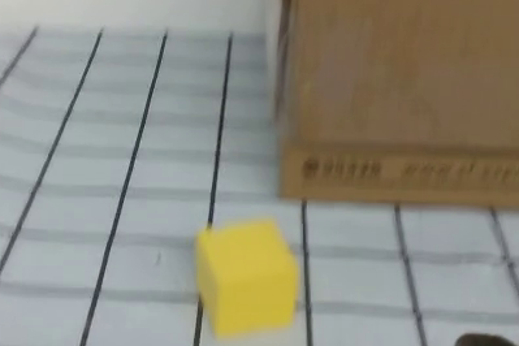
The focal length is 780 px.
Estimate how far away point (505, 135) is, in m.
0.388
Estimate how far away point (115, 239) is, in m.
0.401
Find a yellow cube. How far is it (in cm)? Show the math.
Pixel: (249, 272)
Edge pixels: (238, 224), (256, 329)
Span in the image = sqrt((256 - 238)**2 + (329 - 224)**2) = 107 px
Real span ~ 4.7 cm
Depth = focal length * real span / span in the image = 780 * 4.7 / 107 = 34.3 cm
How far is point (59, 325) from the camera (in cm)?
35.1
